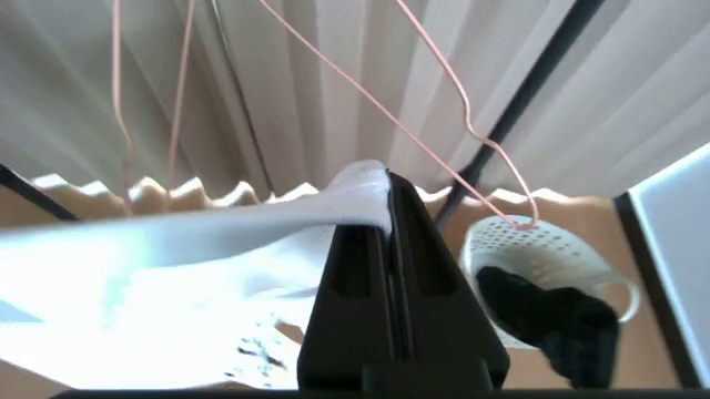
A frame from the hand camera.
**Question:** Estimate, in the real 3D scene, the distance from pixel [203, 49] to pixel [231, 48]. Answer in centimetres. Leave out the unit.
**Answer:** 7.2

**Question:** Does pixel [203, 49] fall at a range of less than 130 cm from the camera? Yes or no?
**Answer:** yes

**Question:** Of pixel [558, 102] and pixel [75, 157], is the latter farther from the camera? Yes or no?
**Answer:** yes

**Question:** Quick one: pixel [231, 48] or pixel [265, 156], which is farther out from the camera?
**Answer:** pixel [265, 156]

